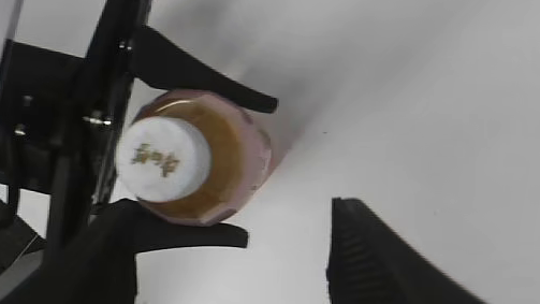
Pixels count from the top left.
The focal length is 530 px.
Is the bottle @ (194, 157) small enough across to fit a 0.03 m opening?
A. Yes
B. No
B. No
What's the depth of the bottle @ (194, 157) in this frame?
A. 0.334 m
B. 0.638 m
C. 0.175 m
C. 0.175 m
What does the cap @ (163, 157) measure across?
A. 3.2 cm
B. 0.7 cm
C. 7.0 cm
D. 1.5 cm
A. 3.2 cm
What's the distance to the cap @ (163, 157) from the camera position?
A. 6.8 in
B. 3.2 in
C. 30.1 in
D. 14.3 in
A. 6.8 in
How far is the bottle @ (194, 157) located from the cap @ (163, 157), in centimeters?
1.0 cm
